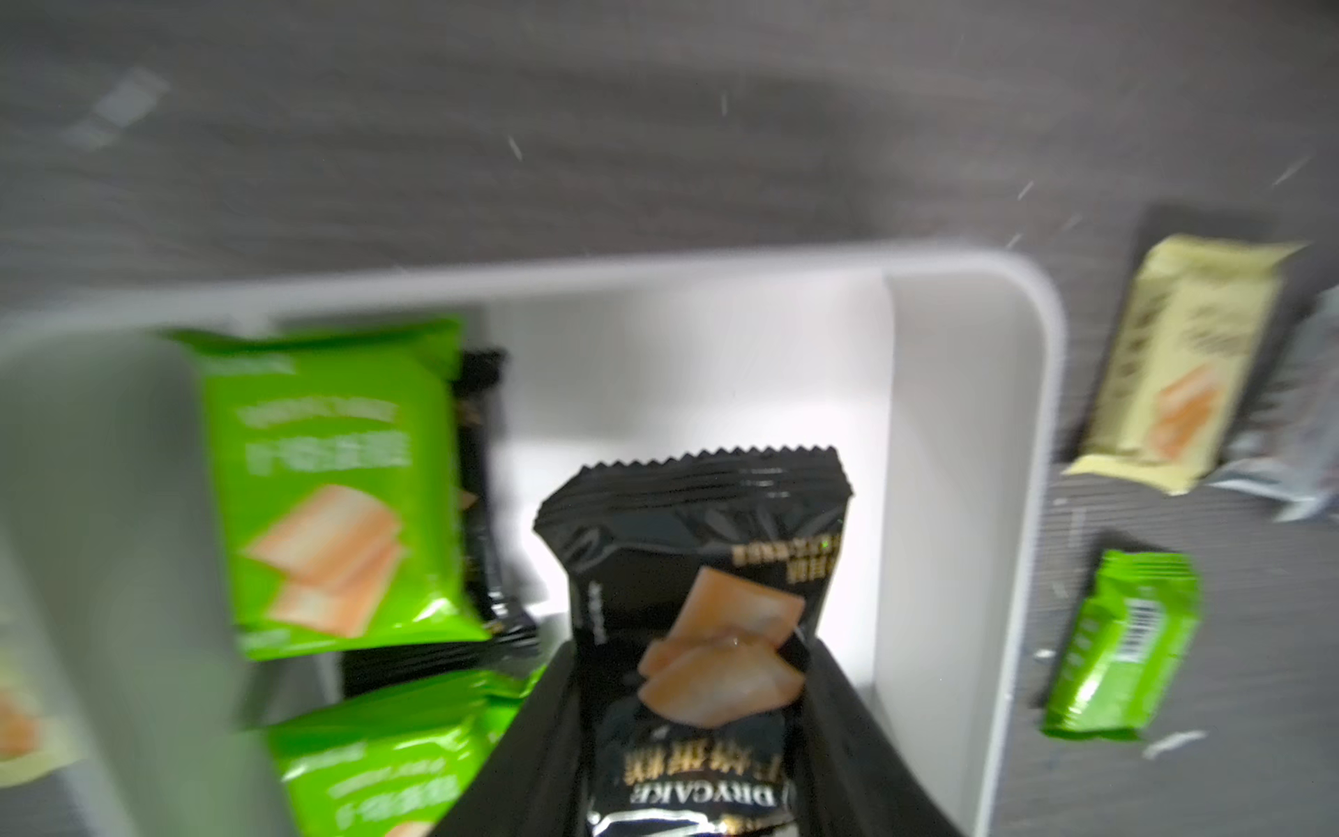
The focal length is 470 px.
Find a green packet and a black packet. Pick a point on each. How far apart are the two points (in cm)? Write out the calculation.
Green packet: pixel (1141, 608), depth ≈ 18.0 cm
Black packet: pixel (694, 547), depth ≈ 7.0 cm
Offset in the image plane ≈ 18.4 cm
Depth offset = 18.0 - 7.0 = 11.0 cm
Distance = √(offset in the image plane² + depth offset²) = √(18.4² + 11.0²) = 21.4 cm
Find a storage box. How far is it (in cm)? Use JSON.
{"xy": [890, 353], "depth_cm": 14.8}
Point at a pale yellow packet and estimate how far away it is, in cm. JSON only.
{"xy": [1206, 286], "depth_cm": 14.8}
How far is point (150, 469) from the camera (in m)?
0.09
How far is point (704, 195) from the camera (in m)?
0.13
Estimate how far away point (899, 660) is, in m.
0.16
